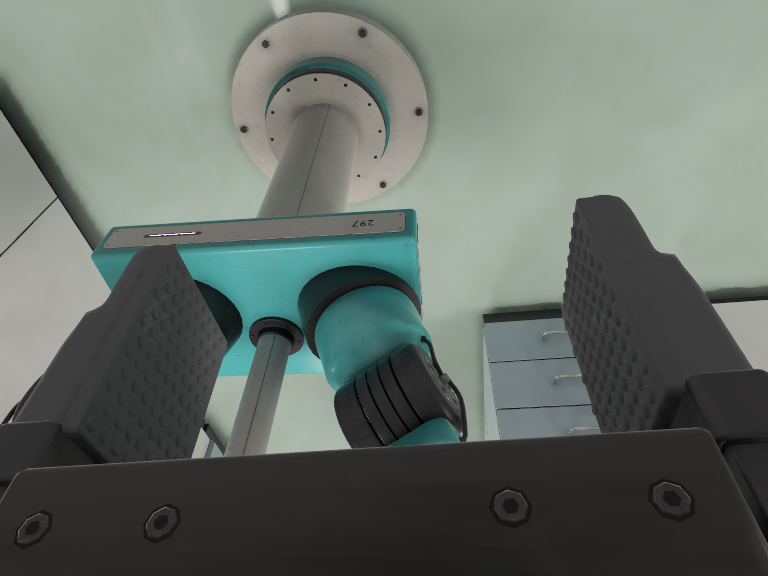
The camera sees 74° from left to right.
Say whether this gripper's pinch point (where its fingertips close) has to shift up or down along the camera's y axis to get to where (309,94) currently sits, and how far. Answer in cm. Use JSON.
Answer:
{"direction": "up", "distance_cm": 47.7}

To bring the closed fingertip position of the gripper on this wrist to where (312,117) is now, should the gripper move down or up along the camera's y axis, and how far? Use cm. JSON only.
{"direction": "up", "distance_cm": 40.4}

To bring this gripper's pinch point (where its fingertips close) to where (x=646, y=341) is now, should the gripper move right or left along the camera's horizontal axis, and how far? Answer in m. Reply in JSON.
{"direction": "right", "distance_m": 0.044}

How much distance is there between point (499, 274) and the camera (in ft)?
5.893

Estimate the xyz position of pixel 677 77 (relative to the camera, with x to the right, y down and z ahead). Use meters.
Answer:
(0.770, -0.552, 1.328)

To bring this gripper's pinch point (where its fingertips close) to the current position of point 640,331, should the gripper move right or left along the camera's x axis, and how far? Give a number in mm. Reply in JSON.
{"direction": "right", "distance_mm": 44}

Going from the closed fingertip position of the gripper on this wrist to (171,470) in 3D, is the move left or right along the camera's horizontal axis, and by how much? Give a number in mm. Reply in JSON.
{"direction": "left", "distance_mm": 28}

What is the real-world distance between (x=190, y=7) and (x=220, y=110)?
0.262 metres

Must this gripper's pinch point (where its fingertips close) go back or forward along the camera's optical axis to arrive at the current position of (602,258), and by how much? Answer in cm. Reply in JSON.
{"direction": "back", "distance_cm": 3.2}

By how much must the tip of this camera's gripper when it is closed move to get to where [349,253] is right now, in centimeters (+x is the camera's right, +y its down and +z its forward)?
(-4.7, -4.7, 58.2)

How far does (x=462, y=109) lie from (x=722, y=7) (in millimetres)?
650

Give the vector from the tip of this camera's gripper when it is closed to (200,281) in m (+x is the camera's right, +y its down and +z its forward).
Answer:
(-0.274, -0.008, 0.628)

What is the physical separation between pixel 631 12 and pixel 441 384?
113.2cm

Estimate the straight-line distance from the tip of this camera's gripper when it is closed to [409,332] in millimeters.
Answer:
542

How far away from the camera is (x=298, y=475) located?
0.216 feet

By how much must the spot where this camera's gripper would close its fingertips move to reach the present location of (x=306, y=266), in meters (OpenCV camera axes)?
(-0.111, -0.029, 0.600)

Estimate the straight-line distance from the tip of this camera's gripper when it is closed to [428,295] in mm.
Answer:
1753

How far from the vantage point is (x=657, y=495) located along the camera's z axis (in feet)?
0.188

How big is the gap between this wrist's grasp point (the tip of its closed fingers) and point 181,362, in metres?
0.052

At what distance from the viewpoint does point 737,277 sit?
1.764 meters
